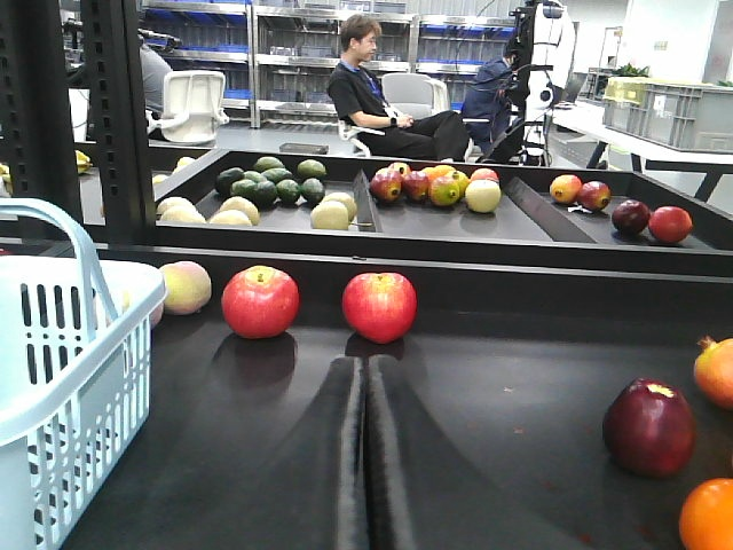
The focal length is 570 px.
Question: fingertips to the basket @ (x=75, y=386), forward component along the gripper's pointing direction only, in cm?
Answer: 22.1 cm

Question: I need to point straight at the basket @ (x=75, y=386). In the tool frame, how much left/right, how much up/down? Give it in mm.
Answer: 187 mm to the left, then 143 mm down

